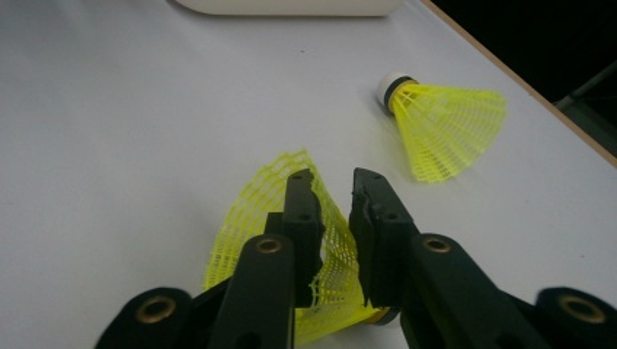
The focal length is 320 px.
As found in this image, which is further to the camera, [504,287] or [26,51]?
[504,287]

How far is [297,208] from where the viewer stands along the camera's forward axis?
80 millimetres

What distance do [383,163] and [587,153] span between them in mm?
274

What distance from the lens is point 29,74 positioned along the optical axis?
142 millimetres

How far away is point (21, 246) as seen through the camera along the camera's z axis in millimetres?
105

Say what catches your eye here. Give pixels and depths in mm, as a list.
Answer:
- shuttlecock [252,208]: 128 mm

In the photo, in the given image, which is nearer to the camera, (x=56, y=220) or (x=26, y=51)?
(x=56, y=220)

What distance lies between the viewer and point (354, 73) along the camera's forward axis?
24.6cm

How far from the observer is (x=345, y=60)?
253mm

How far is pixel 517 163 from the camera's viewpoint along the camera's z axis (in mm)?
259

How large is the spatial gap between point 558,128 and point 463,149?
8.19 inches

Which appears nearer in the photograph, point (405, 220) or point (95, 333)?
point (405, 220)

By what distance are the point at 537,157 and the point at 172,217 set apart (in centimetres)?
30.2

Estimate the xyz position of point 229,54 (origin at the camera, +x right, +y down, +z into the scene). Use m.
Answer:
(-0.050, -0.077, 0.202)

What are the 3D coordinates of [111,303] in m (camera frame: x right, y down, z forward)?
(-0.066, 0.044, 0.106)

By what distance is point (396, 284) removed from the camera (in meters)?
0.077

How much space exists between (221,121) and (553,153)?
30.5cm

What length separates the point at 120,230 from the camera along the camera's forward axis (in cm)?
12.0
